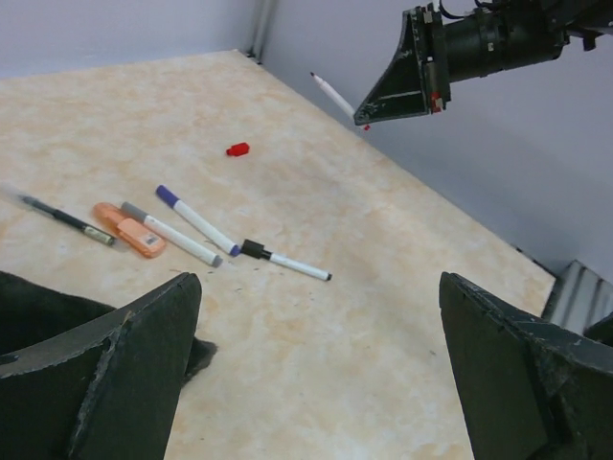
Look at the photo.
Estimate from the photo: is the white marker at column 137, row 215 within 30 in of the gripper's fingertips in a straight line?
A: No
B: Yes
B
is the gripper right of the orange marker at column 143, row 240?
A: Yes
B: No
A
